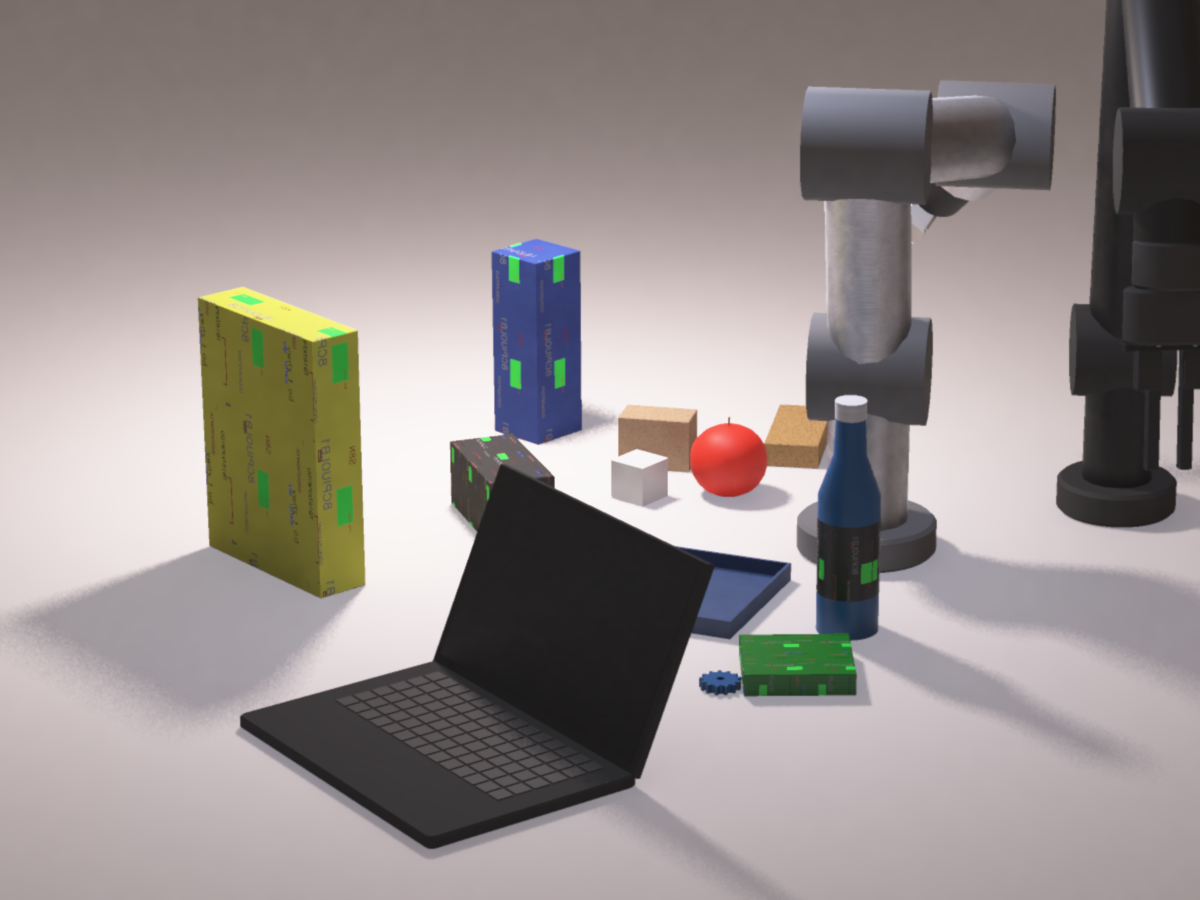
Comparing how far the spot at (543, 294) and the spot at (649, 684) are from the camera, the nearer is the spot at (649, 684).
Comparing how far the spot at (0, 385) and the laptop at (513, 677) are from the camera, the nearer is the laptop at (513, 677).
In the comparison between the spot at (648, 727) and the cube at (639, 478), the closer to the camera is the spot at (648, 727).
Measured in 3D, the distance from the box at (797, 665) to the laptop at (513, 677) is twenty-seven centimetres.
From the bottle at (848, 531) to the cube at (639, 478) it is forty-three centimetres.
